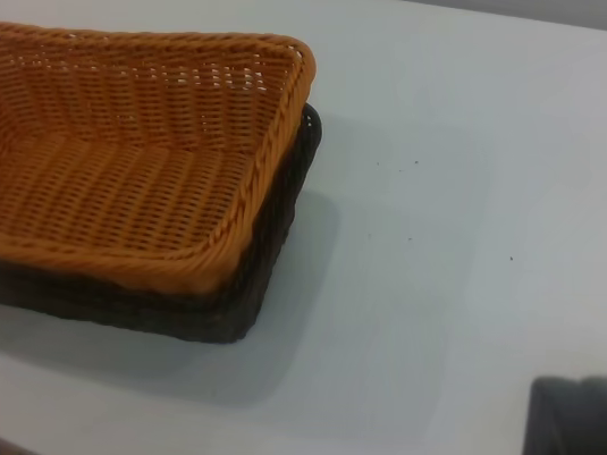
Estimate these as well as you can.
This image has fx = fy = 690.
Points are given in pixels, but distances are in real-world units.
dist the point at (329, 26) to the point at (590, 84)	7.3 inches
which nearer the point at (590, 84) vs the point at (224, 308)	The point at (224, 308)
the black basket at pixel (264, 268) range from camera	13.3 inches
camera range to the point at (538, 166)	16.6 inches
farther one between the point at (473, 356) and the point at (329, 26)	The point at (329, 26)
the point at (132, 431) vs the point at (118, 42) nearer	The point at (132, 431)
distance from the black basket at pixel (264, 268) to the point at (132, 431)	4.0 inches
